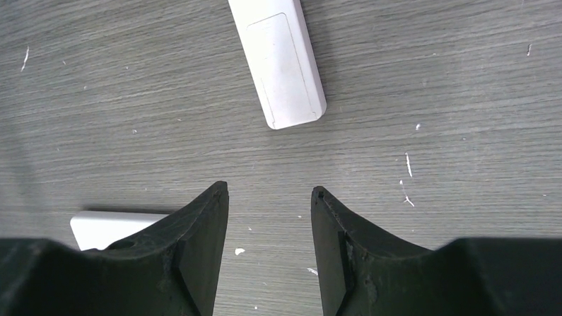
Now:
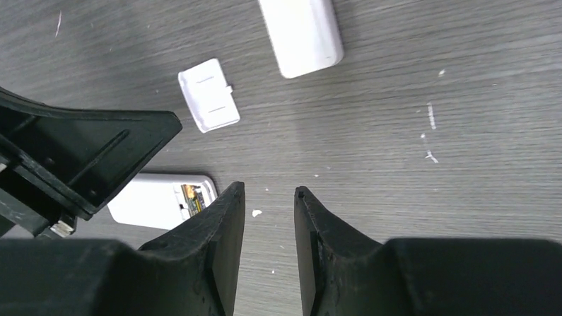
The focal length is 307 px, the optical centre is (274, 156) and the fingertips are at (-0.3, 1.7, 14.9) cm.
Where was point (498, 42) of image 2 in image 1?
[466, 103]
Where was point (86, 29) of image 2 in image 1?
[57, 65]
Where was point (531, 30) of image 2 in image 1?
[494, 94]
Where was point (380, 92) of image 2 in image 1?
[361, 141]
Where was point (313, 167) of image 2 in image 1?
[297, 208]
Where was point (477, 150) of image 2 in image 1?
[449, 195]
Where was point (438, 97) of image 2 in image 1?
[415, 147]
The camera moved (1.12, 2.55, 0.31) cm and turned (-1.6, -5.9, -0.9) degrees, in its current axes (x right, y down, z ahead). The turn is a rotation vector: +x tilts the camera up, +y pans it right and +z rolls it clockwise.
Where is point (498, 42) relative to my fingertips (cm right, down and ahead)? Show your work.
Match in image 1: (466, 103)
Lens distortion: small
Without the rotation = (466, 103) rotated by (1.6, 5.9, 0.9) degrees = (515, 93)
Shift in y = 93 − 42 = 51 px
Pixels from centre = 93 − 156 = -63 px
Depth = (focal length × move down − pixels from centre × move ahead) ÷ shift = (307 × 2.55 − (-63) × 0.31) ÷ 51 = (782.85 − (-19.53)) ÷ 51 = 802.38 ÷ 51 = 15.7 cm
Right of the camera ≈ 11.6 cm
Down from the camera ≈ -5.9 cm
Offset = (right, down, depth) − fingertips = (11.6, -5.9, 15.7) − (-0.3, 1.7, 14.9) = (11.9, -7.6, 0.8) cm
Would closing now pinch that exact spot? no
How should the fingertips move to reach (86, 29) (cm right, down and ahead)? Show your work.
Match in image 1: (57, 65)
Lens distortion: small
Without the rotation = (57, 65) rotated by (1.6, 5.9, 0.9) degrees = (101, 59)
Shift in y = 59 − 29 = 30 px
Pixels from centre = 59 − 156 = -97 px
Depth = (focal length × move down − pixels from centre × move ahead) ÷ shift = (307 × 2.55 − (-97) × 0.31) ÷ 30 = (782.85 − (-30.07)) ÷ 30 = 812.92 ÷ 30 = 27.1 cm
Right of the camera ≈ -16.8 cm
Down from the camera ≈ -11.4 cm
Offset = (right, down, depth) − fingertips = (-16.8, -11.4, 27.1) − (-0.3, 1.7, 14.9) = (-16.5, -13.1, 12.2) cm
Would closing now pinch that exact spot? no
